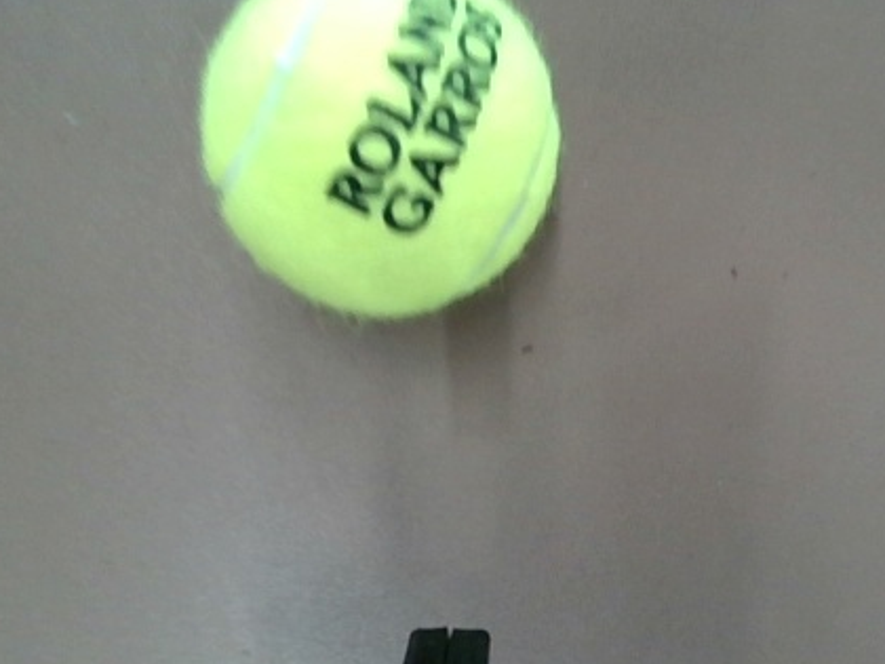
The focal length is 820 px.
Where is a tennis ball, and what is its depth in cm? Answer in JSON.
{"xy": [380, 129], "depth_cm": 13.2}
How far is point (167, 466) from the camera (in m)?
0.209
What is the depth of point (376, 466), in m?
0.216
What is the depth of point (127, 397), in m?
0.203
